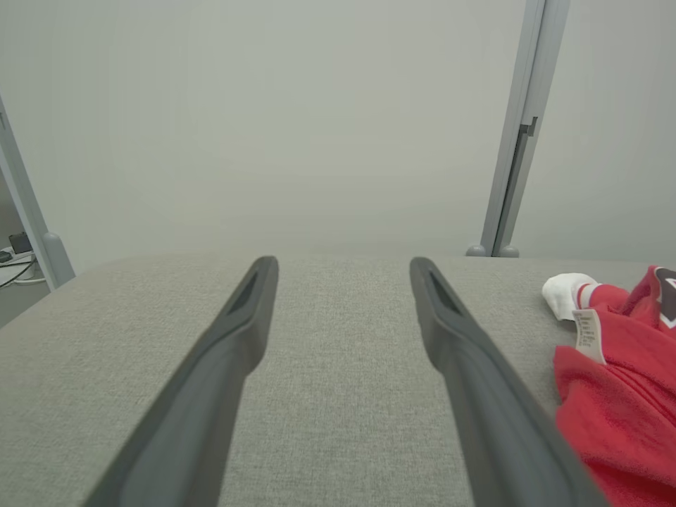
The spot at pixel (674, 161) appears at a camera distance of 23.2 inches.
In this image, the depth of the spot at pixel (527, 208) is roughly 26.4 inches.
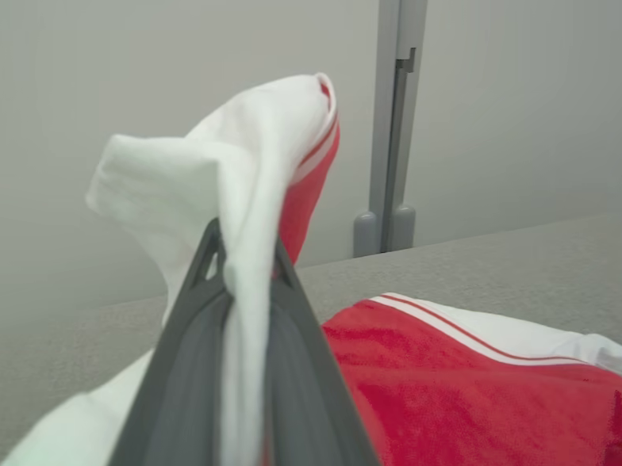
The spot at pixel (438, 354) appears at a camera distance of 10.4 inches.
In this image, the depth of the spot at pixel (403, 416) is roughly 8.6 inches.
